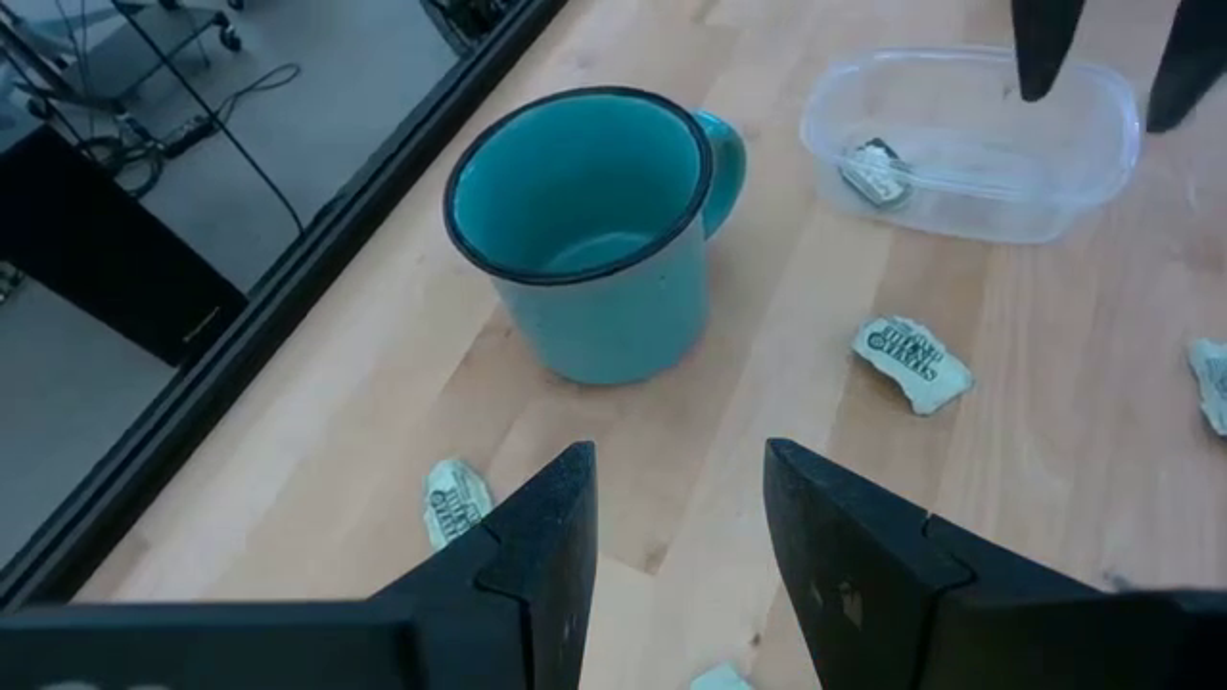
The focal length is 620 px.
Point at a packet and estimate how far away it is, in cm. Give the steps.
Position in the image: (905, 359)
Edges: (872, 321), (951, 399)
Size in the image = sqrt((951 - 872)**2 + (399 - 321)**2) = 111 px
True size ~ 4.9 cm
Distance = focal length * true size / size in the image = 620 * 4.9 / 111 = 27.4 cm
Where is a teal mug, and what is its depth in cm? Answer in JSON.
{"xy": [597, 229], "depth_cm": 33.9}
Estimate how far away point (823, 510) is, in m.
0.080
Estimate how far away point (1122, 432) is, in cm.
25.6
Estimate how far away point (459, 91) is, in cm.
44.6
